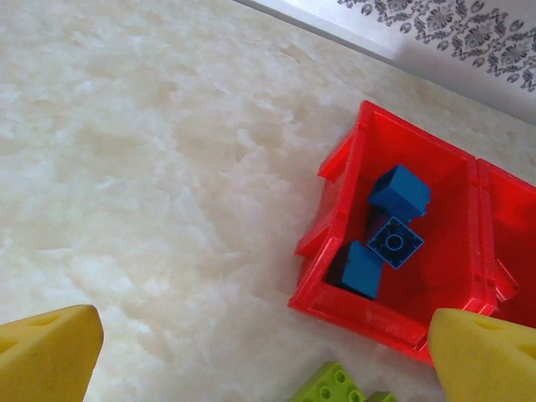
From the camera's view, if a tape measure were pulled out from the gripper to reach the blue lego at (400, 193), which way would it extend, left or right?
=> right
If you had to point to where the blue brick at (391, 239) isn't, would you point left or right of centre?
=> left
